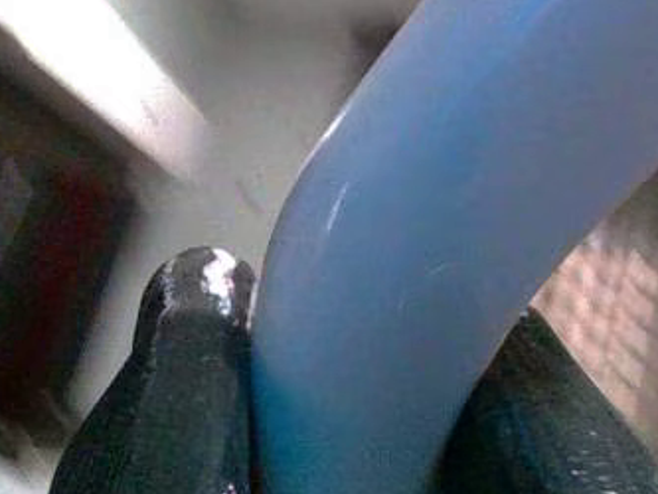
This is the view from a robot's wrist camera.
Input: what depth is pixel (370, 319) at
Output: About 2.5 in
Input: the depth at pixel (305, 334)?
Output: About 2.6 in
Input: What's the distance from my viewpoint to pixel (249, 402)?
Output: About 2.7 in
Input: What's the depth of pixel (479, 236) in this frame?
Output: About 2.5 in
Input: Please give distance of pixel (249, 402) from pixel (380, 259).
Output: About 0.7 in
